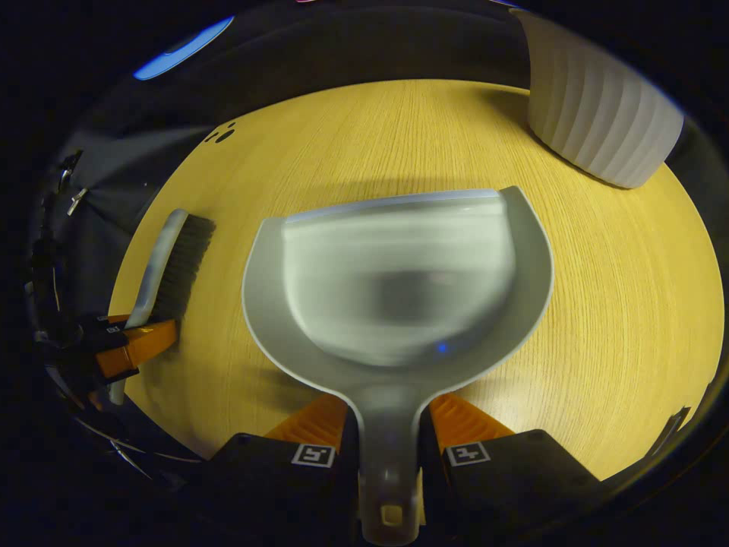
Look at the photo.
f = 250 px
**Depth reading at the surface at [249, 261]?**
17.3cm.

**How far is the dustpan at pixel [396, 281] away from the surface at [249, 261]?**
11.3cm.

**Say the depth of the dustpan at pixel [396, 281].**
17.4cm.

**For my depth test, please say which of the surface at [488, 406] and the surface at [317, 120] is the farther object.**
The surface at [317, 120].

